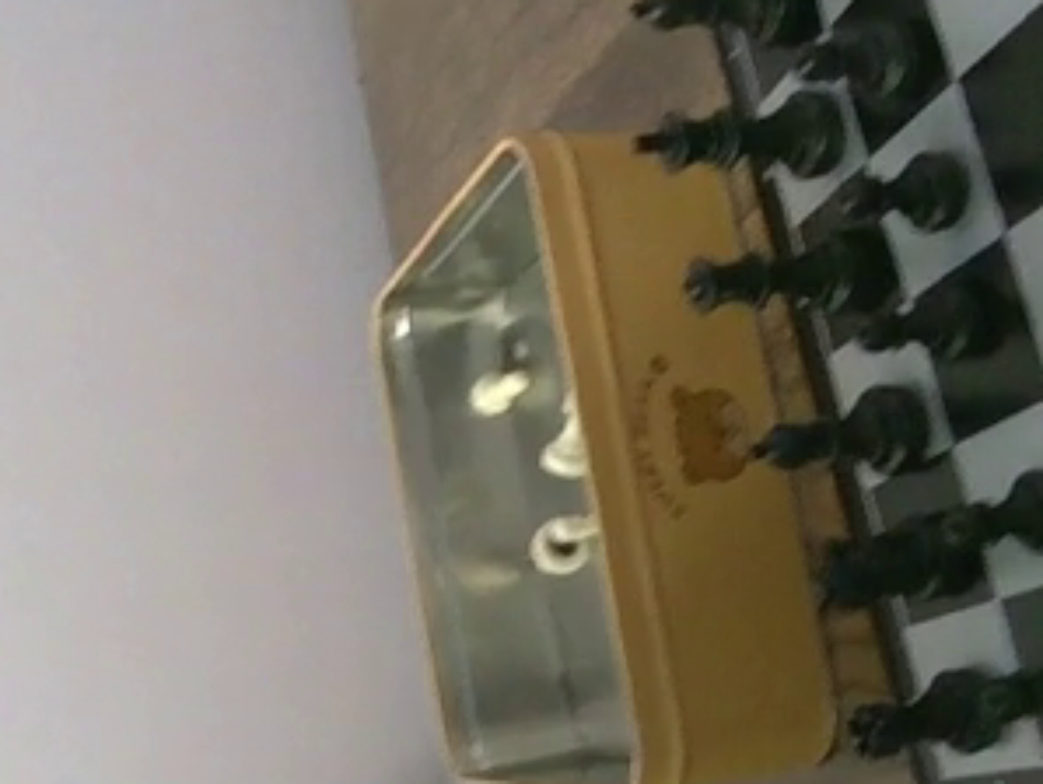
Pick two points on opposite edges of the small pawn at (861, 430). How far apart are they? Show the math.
Actual span: about 3.4 cm
Opposite edges: (768, 430), (929, 430)
Apparent span = 929 - 768 = 161 px
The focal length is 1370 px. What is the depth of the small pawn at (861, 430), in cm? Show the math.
Depth = focal length * actual span / apparent span = 1370 * 3.4 / 161 = 28.9 cm
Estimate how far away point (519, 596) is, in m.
0.523
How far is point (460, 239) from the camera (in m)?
0.447
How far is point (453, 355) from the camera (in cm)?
53.1
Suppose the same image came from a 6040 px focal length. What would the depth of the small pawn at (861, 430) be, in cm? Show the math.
Depth = focal length * actual span / apparent span = 6040 * 3.4 / 161 = 127.6 cm
